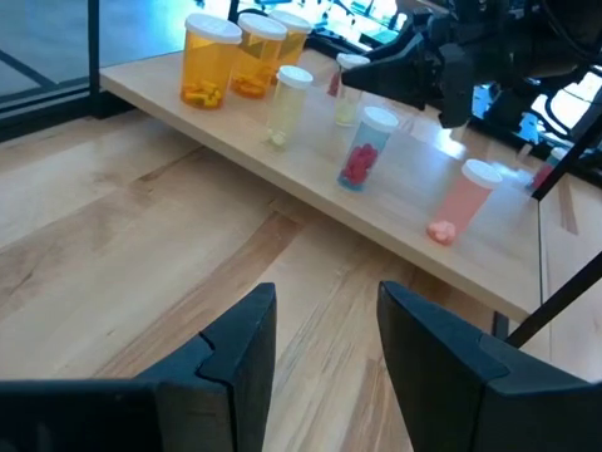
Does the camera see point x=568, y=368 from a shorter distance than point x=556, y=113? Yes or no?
Yes

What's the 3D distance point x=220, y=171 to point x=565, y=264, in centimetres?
37.4

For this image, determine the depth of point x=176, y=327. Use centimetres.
23.4

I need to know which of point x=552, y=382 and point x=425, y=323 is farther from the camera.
point x=425, y=323

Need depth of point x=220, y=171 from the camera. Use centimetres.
36.5

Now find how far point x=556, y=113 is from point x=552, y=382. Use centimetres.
80.2

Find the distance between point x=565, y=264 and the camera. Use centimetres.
43.9

